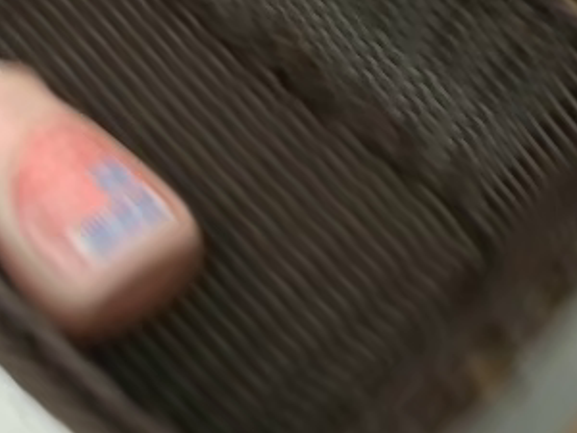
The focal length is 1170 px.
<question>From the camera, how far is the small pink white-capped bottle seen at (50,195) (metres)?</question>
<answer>0.381 m.</answer>
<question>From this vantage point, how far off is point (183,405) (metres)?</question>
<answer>0.384 m.</answer>
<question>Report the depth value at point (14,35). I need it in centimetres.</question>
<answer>45.0 cm.</answer>
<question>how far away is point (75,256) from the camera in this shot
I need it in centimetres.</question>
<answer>37.1 cm.</answer>
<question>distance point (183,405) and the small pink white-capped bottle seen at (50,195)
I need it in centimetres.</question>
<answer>7.9 cm.</answer>
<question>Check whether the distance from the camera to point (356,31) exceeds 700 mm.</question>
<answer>Nope.</answer>
